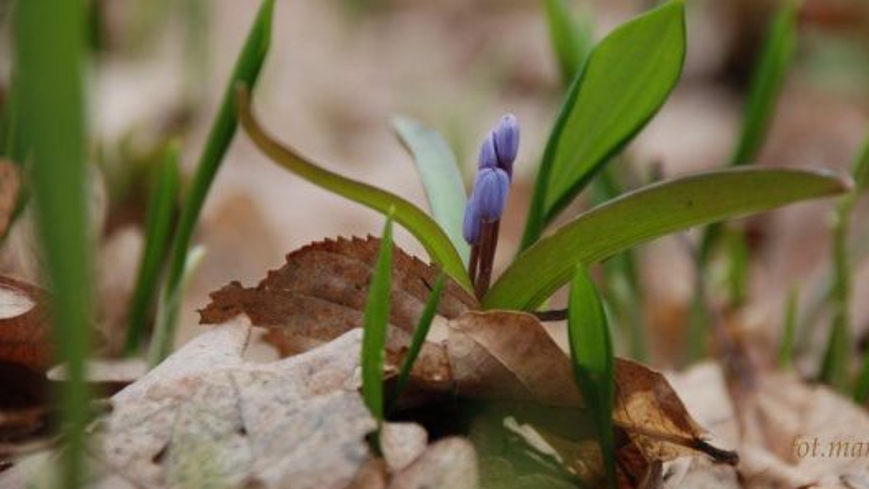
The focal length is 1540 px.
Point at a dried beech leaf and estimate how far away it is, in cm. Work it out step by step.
Pixel: (336, 294)
Endpoints: (210, 298), (461, 288)
Size in pixels = √((461 - 210)² + (298 - 288)²) = 251 px
Physical size ≈ 3.9 cm
Distance from the camera = focal length × physical size / size in pixels = 1540 × 3.9 / 251 = 23.9 cm
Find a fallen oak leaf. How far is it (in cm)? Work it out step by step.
Pixel: (550, 380)
Endpoints: (425, 347), (736, 456)
Size in pixels = √((736 - 425)² + (456 - 347)²) = 330 px
Physical size ≈ 4.9 cm
Distance from the camera = focal length × physical size / size in pixels = 1540 × 4.9 / 330 = 22.9 cm
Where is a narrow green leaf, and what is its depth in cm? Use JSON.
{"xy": [208, 170], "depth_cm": 26.6}
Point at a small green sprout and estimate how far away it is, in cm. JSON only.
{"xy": [593, 364], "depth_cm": 22.1}
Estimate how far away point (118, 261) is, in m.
0.323
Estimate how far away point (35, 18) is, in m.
0.179
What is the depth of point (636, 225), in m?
0.228
